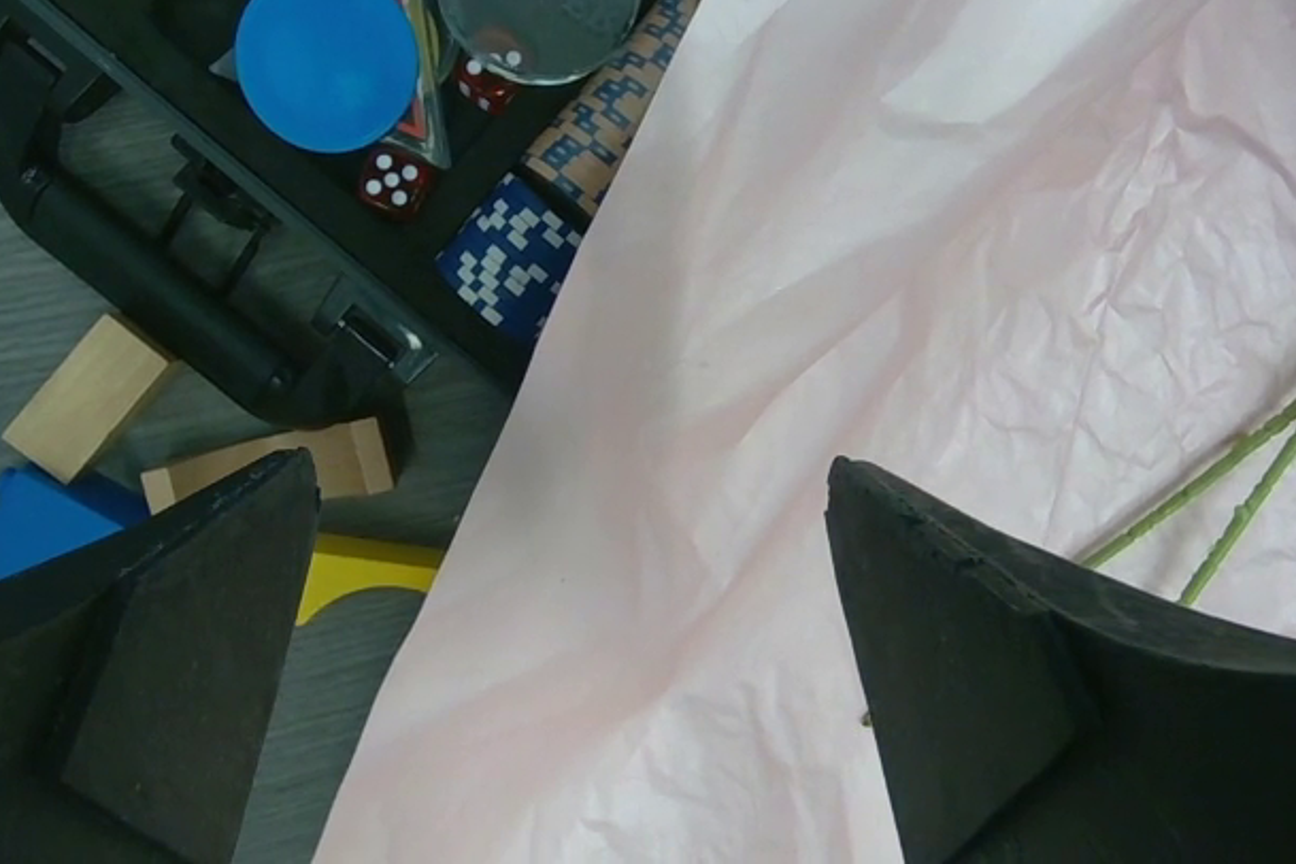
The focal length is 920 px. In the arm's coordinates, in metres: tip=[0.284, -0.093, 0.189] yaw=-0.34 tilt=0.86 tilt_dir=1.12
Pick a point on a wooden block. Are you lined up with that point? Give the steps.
Wooden block: at (111, 373)
Spot straight below the gripper: (541, 436)
Gap right in the image ≈ -0.124 m
Gap up in the image ≈ 0.010 m
Image right, in the arm's axes = (cos(yaw), sin(yaw)) = (cos(-0.34), sin(-0.34)) = (0.943, -0.333)
Image up, in the arm's axes = (-sin(yaw), cos(yaw)) = (0.333, 0.943)
Move = gap right * image right + gap up * image up = -0.124 * (0.943, -0.333) + 0.010 * (0.333, 0.943) = (-0.114, 0.051) m
Target = tip + move = (0.284, -0.093) + (-0.114, 0.051) = (0.170, -0.042) m
Length of the move = sqrt((-0.114)^2 + 0.051^2) = 0.125 m
Lined up (within 0.02 m)? 0.125 >= 0.02, so no
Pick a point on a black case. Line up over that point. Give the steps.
Black case: at (86, 39)
Spot straight below the gripper: (541, 436)
Gap right in the image ≈ -0.118 m
Gap up in the image ≈ 0.103 m
Image right, in the arm's axes = (cos(yaw), sin(yaw)) = (cos(-0.34), sin(-0.34)) = (0.943, -0.333)
Image up, in the arm's axes = (-sin(yaw), cos(yaw)) = (0.333, 0.943)
Move = gap right * image right + gap up * image up = -0.118 * (0.943, -0.333) + 0.103 * (0.333, 0.943) = (-0.077, 0.136) m
Target = tip + move = (0.284, -0.093) + (-0.077, 0.136) = (0.207, 0.043) m
Length of the move = sqrt((-0.077)^2 + 0.136^2) = 0.156 m
Lined up already (within 0.02 m)? 0.156 >= 0.02, so no
